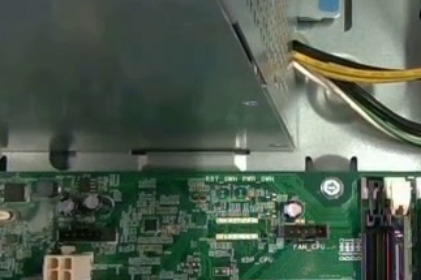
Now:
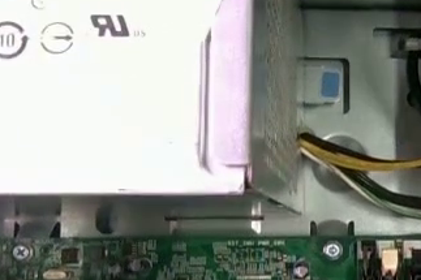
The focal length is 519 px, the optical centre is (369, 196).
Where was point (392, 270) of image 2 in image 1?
[404, 206]
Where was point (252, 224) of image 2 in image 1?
[235, 159]
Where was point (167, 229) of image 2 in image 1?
[135, 165]
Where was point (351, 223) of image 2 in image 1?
[354, 158]
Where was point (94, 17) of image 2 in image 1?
out of view
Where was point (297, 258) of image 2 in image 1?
[289, 197]
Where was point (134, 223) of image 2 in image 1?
[96, 157]
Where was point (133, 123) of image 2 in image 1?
out of view
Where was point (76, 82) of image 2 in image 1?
out of view
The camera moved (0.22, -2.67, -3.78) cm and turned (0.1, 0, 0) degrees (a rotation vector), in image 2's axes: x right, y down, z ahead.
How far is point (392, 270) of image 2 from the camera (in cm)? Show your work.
Same point in image 1: (404, 206)
Lens distortion: small
With the camera's turn undone = (404, 206) rotated by (-0.1, 0, 0) degrees = (404, 207)
Shift in y = 207 - 270 = -63 px
Pixels from centre = 207 - 196 = 11 px
Depth = (focal length * move down - pixels from centre * move ahead) / shift = (519 * (-2.67) - 11 * (-3.78)) / (-63) = (-1385.73 - (-41.58)) / (-63) = -1344.15 / (-63) = 21.3 cm
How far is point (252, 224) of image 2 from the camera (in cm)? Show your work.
Same point in image 1: (235, 159)
Lens distortion: small
With the camera's turn undone = (235, 159) rotated by (-0.1, 0, 0) degrees = (235, 160)
Shift in y = 160 - 224 = -64 px
Pixels from centre = 160 - 196 = -36 px
Depth = (focal length * move down - pixels from centre * move ahead) / shift = (519 * (-2.67) - (-36) * (-3.78)) / (-64) = (-1385.73 - 136.08) / (-64) = -1521.81 / (-64) = 23.8 cm
